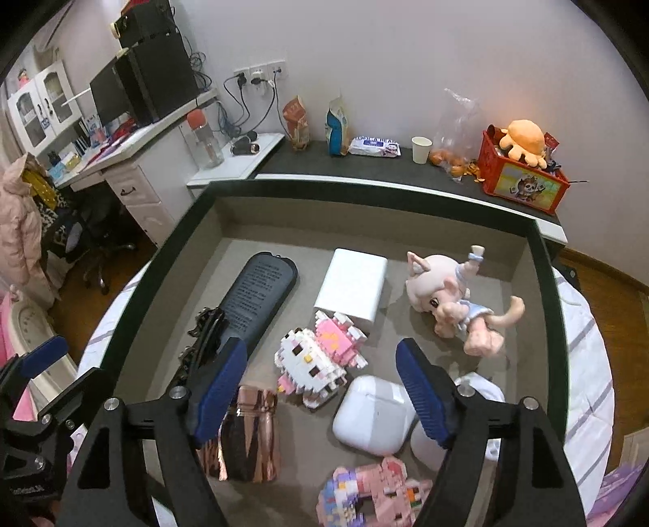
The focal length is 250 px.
As the crow flies, the black case at (260, 292) to the spot at pixel (246, 88) is 1.07 m.
The 3D distance between the pink doll at (450, 300) and the copper pouch at (250, 438) comes to 0.13 m.
Of the paper cup at (422, 149) and the pink doll at (450, 300), the lower depth value goes to the pink doll.
The paper cup at (422, 149) lies at a distance from the white box at (353, 288) of about 0.83 m.
The estimated depth of the grey tray at (377, 227) from the camera is 0.19 m.
Between the pink-and-white brick cat at (319, 359) and the white earbud case at (375, 418), the distance is 0.05 m.
Measured from the camera, the white box at (353, 288) is 0.16 m away.
Going straight from the grey tray at (377, 227) to the spot at pixel (216, 93) covers 1.17 m.
